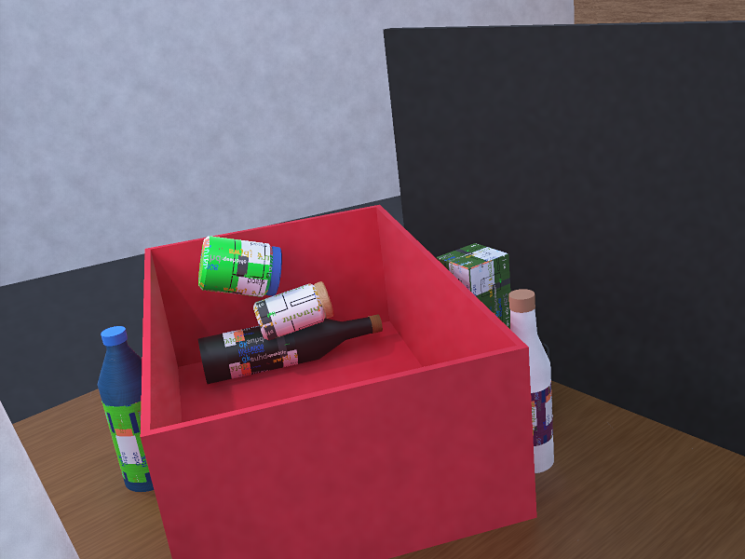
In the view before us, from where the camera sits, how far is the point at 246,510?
2.680ft

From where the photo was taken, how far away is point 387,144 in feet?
15.215

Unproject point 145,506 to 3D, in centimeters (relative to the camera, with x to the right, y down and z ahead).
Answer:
(-29.1, 29.1, 102.5)

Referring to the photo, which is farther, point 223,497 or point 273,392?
point 273,392

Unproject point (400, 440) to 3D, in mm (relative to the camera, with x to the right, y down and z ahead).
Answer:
(30, 168, 836)

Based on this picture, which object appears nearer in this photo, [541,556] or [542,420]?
[541,556]

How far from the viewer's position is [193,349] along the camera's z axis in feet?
4.513

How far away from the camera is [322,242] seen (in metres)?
1.370

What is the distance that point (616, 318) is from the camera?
1351mm

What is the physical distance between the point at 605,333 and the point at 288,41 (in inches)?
129.03

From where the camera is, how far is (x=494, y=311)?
3.659 ft

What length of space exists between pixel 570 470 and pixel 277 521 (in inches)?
14.94

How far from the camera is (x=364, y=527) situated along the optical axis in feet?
2.828

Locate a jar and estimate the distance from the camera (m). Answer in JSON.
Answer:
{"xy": [239, 266], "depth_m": 1.216}

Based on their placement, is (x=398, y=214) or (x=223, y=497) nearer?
(x=223, y=497)

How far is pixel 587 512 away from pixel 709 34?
648 millimetres

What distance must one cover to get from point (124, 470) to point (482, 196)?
0.811 metres

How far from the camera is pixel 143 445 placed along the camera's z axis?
2.507 feet
